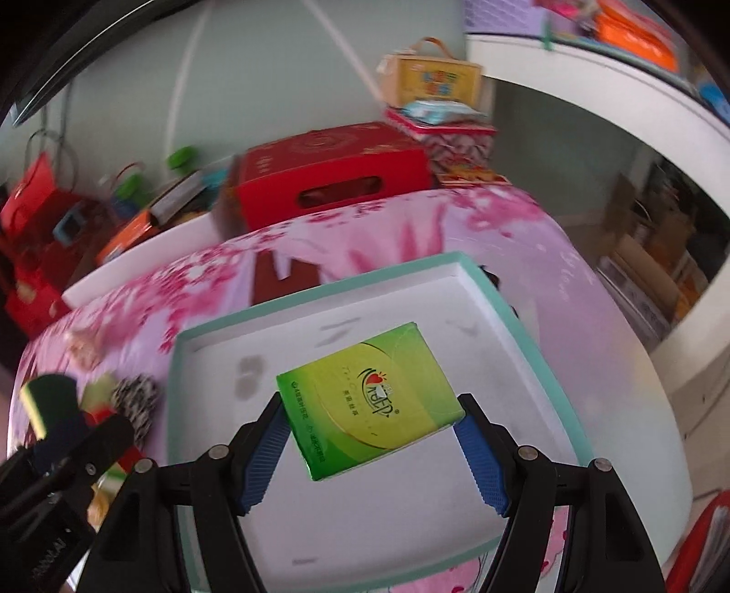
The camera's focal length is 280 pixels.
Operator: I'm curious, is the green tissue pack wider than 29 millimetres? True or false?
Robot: True.
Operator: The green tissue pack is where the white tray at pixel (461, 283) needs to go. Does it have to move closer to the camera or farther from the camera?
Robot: Closer.
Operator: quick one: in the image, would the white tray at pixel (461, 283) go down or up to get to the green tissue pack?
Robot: Down.
